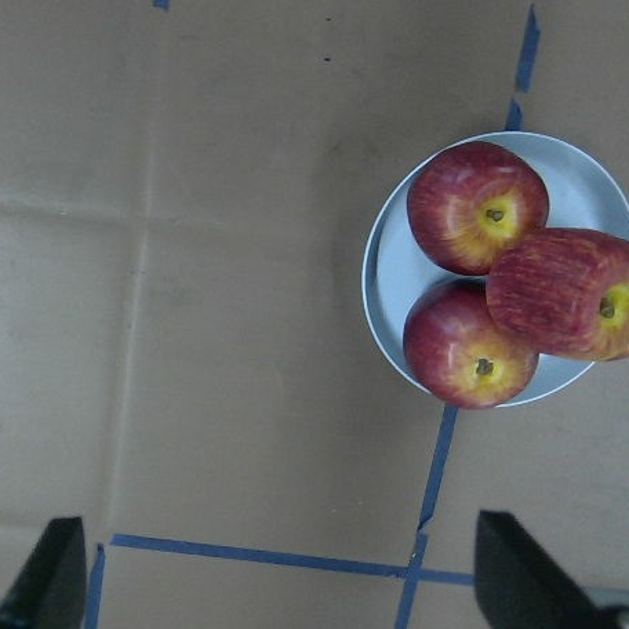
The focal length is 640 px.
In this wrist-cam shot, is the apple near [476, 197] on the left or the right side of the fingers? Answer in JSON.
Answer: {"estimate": "right"}
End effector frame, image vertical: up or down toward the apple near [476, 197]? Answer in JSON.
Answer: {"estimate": "up"}
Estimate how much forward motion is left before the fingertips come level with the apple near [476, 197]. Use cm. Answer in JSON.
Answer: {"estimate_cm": 20.8}
